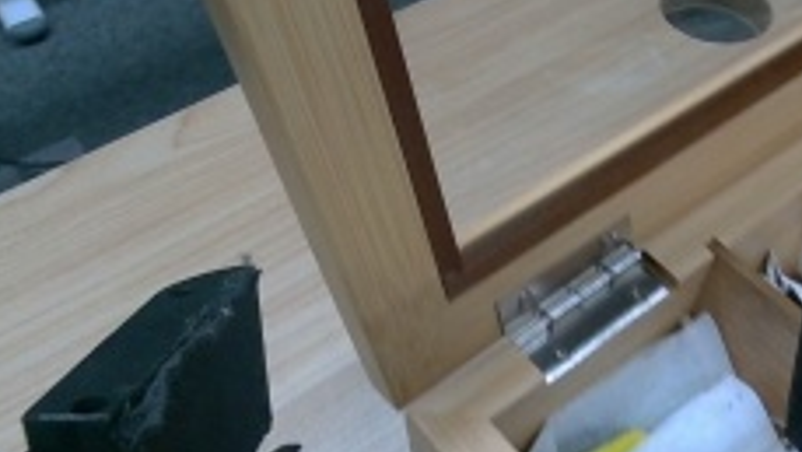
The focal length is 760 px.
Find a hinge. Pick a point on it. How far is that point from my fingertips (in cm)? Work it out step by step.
Where the fingertips would meet: pixel (547, 346), depth ≈ 11.2 cm
Hinge: pixel (597, 292), depth ≈ 16.7 cm
Forward = object depth - fingertip depth = 16.7 - 11.2 = 5.5 cm
Right of the fingertips ≈ 1.6 cm
Down from the fingertips ≈ -1.1 cm
Straight-line distance = sqrt(forward^2 + right^2 + down^2) = sqrt(5.5^2 + 1.6^2 + (-1.1)^2) = 5.8 cm
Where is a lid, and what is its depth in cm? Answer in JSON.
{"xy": [460, 176], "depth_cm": 28.5}
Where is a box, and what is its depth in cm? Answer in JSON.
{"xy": [586, 89], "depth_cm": 31.2}
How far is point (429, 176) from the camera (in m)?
0.132
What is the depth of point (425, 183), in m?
0.132
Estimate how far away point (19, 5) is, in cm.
135.7
